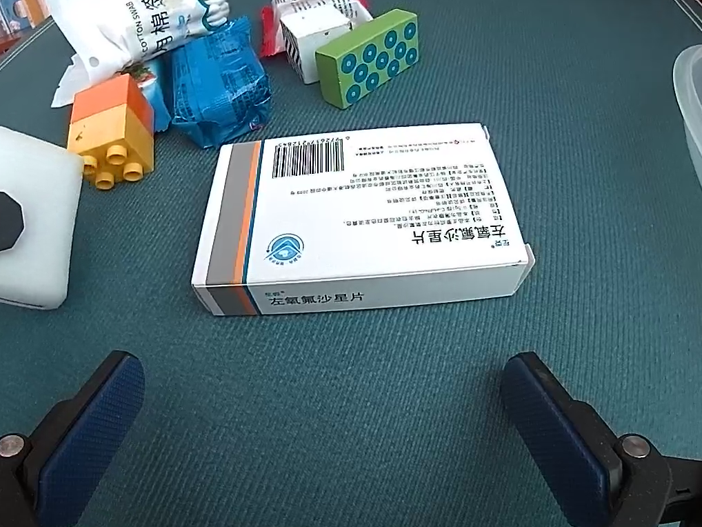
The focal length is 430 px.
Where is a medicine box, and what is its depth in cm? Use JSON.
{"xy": [363, 211], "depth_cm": 13.0}
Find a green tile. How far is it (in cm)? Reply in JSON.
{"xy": [369, 59], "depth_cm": 18.8}
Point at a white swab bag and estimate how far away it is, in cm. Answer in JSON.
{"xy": [135, 32], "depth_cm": 18.7}
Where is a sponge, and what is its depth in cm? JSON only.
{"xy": [47, 222], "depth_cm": 12.7}
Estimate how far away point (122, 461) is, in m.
0.11
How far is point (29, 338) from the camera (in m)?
0.14
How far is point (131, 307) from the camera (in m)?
0.14
